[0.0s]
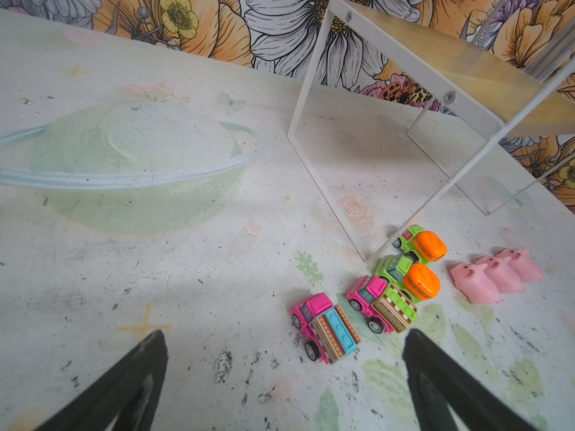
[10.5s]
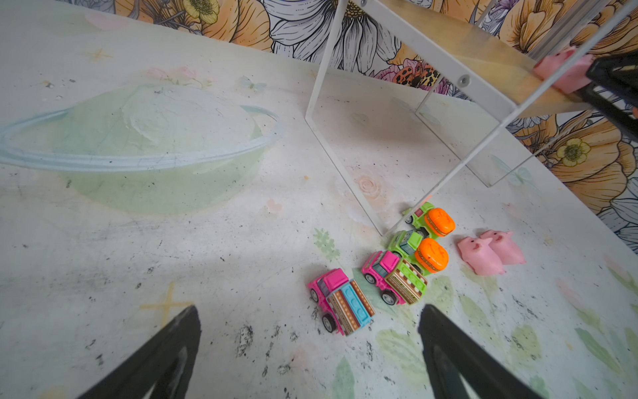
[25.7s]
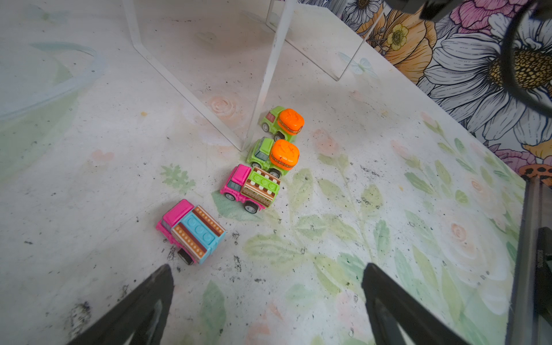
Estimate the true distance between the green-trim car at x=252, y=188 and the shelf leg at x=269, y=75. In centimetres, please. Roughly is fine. 9cm.
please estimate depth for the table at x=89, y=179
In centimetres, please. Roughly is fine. 16cm.
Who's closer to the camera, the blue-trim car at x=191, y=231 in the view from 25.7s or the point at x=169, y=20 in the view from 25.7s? The blue-trim car at x=191, y=231 in the view from 25.7s.
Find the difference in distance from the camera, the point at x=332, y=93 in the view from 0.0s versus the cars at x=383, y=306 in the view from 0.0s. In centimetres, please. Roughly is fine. 30cm.
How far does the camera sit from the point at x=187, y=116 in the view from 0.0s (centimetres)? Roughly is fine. 31cm.
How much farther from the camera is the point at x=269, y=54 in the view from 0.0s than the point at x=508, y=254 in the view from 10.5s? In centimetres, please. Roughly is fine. 19cm.
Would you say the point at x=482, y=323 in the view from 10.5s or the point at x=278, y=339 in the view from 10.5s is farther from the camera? The point at x=482, y=323 in the view from 10.5s.
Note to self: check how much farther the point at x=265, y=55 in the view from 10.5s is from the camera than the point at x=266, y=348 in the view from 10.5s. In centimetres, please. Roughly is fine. 27cm.
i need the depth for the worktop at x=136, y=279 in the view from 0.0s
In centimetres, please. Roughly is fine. 18cm.
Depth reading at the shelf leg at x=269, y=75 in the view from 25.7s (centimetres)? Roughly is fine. 15cm.
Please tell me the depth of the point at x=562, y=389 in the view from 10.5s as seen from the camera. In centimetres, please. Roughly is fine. 22cm.
